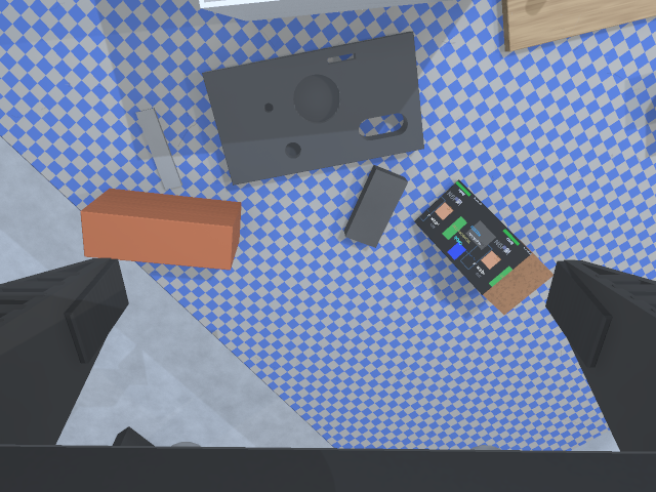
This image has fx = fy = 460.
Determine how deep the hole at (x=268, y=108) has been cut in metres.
Around 0.007 meters.
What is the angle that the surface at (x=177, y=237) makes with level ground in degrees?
Around 0°.
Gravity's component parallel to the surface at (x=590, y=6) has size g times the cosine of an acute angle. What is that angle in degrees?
Around 90°.
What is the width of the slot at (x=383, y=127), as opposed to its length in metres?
Around 0.017 meters.
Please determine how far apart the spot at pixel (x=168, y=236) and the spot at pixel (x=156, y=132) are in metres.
Around 0.088 meters.
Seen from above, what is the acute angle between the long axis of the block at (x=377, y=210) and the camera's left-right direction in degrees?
Around 68°.
